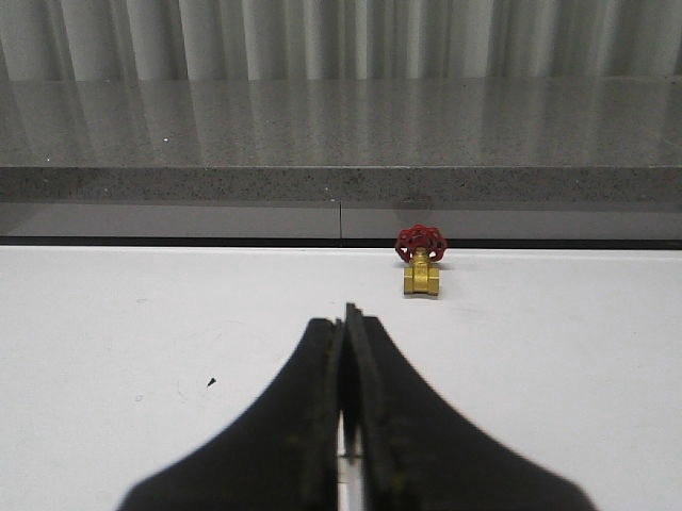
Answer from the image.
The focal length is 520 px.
Operator: What distance separates the spot at (453, 42) from the camera?
Options: 101 centimeters | 204 centimeters
Robot: 101 centimeters
Operator: Figure out whether the spot at (373, 33) or the spot at (488, 184) is nearer the camera.
Options: the spot at (488, 184) | the spot at (373, 33)
Robot: the spot at (488, 184)
Operator: What's the camera depth reading for the spot at (340, 262)?
Options: 56 centimeters | 26 centimeters
Robot: 56 centimeters
Operator: Looking at this photo, what's the depth of the spot at (647, 459)?
Options: 7 centimeters | 31 centimeters | 4 centimeters | 15 centimeters
Robot: 31 centimeters
